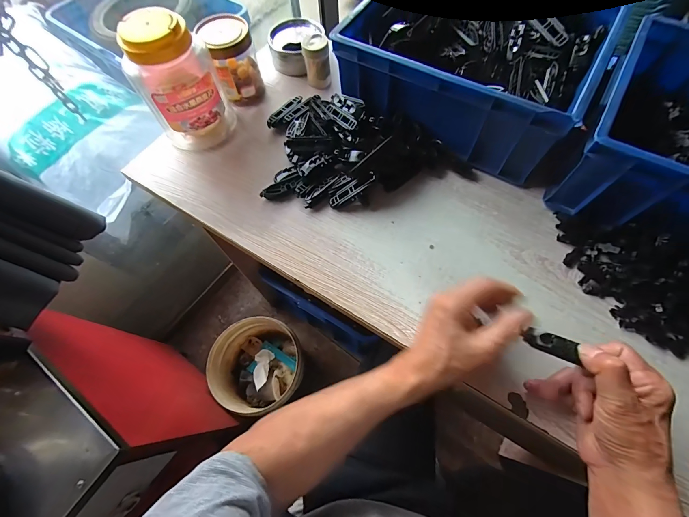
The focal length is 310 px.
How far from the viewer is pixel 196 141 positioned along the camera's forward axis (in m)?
0.51

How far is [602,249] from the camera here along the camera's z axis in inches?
15.91

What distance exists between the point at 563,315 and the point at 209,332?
113.5 centimetres

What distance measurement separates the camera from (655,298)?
0.36 meters

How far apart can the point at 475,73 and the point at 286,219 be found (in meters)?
0.33

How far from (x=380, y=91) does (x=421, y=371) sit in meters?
0.39

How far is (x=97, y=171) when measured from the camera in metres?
0.88

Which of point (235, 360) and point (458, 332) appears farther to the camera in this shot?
point (235, 360)

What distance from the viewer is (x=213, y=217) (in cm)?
45.7

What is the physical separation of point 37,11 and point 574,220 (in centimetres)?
174.3

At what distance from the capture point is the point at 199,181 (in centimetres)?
49.1

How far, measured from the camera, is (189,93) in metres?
0.44

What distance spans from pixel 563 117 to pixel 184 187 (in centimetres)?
52.3

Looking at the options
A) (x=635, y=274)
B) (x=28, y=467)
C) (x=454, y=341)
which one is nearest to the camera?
(x=454, y=341)

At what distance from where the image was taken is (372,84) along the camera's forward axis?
451mm

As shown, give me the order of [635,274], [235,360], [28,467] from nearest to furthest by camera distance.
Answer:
[635,274] < [28,467] < [235,360]

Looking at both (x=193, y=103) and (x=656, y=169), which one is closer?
(x=656, y=169)

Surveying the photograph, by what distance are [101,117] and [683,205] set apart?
128.6cm

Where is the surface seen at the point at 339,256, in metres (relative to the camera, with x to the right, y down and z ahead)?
(-0.008, -0.003, 0.430)

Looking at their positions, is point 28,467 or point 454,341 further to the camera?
point 28,467

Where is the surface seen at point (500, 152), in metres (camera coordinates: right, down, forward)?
(0.221, -0.150, 0.436)

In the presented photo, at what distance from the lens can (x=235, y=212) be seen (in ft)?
1.53

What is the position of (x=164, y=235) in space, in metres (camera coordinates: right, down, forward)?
(-0.624, -0.078, 1.065)
